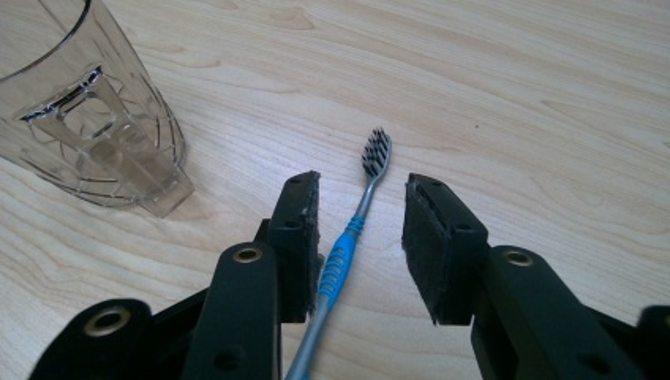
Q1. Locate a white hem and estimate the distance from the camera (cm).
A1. No white hem visible

